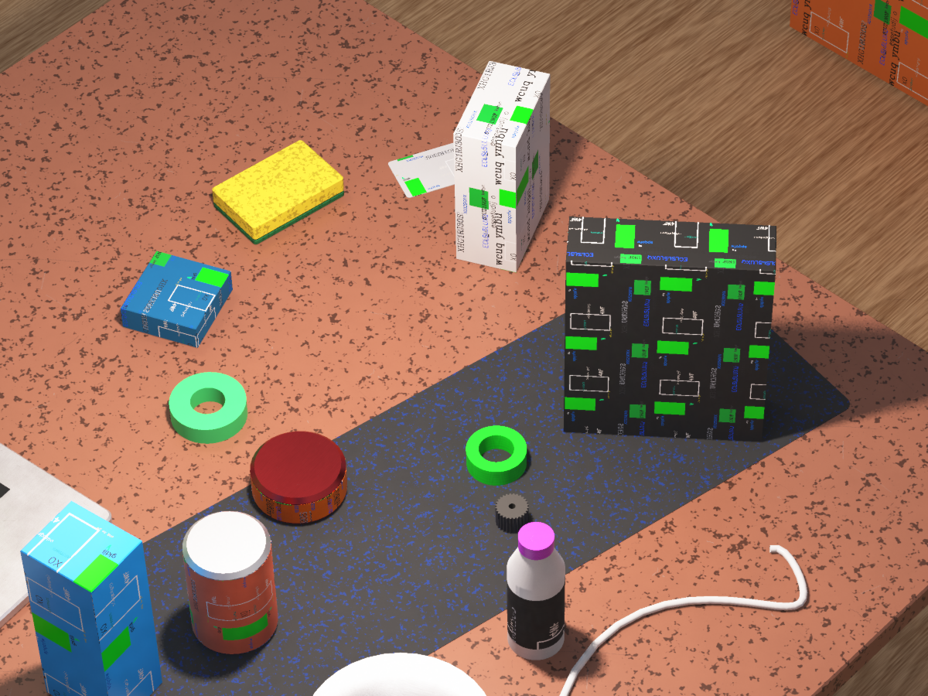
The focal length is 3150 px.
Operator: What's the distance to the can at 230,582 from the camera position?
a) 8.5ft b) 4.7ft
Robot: a
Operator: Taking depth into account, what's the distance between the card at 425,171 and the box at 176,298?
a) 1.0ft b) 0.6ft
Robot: a
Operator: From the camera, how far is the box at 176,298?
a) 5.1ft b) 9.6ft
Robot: b
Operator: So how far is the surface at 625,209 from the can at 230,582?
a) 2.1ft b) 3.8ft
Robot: a
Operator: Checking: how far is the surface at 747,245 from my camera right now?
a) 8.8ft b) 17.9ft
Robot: a
